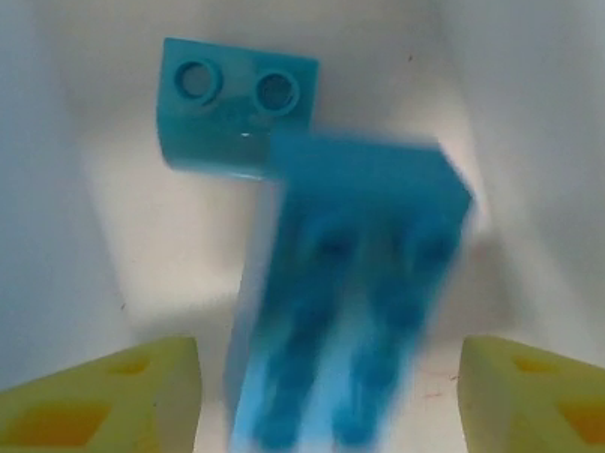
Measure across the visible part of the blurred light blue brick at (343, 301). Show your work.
True size ≈ 6.2 cm
Opposite edges: (312, 452), (377, 141)
Apparent size = √((377 − 312)² + (452 − 141)²) = 318 px
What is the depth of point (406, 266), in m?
0.10
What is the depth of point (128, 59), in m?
0.15
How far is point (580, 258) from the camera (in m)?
0.15
